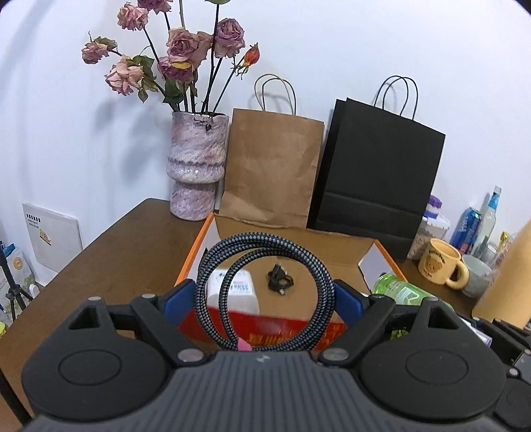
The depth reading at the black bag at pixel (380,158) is 45.5 cm.
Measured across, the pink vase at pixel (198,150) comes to 12.4 cm.
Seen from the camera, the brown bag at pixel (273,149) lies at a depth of 51.5 cm.
